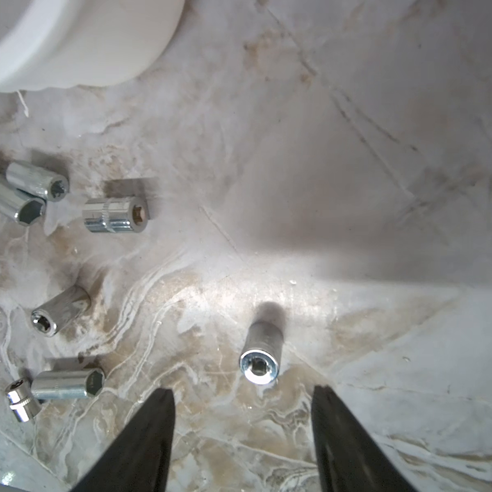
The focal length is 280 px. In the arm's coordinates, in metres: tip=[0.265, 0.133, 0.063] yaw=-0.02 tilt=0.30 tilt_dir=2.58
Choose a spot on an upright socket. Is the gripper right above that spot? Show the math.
Upright socket: at (259, 354)
Spot straight below the gripper: (271, 321)
Offset right in the picture ≈ -0.003 m
Offset up in the picture ≈ -0.007 m
Picture right, in the arm's axes = (cos(yaw), sin(yaw)) = (cos(-0.02), sin(-0.02)) = (1.000, -0.020)
Picture up, in the arm's axes = (-sin(yaw), cos(yaw)) = (0.020, 1.000)
Move = offset right * picture right + offset up * picture up = -0.003 * (1.000, -0.020) + (-0.007) * (0.020, 1.000) = (-0.003, -0.007) m
New position = tip + move = (0.265, 0.133) + (-0.003, -0.007) = (0.262, 0.126) m
Distance to move = sqrt((-0.003)^2 + (-0.007)^2) = 0.008 m
Lined up (within 0.02 m)? 0.008 < 0.02, so yes
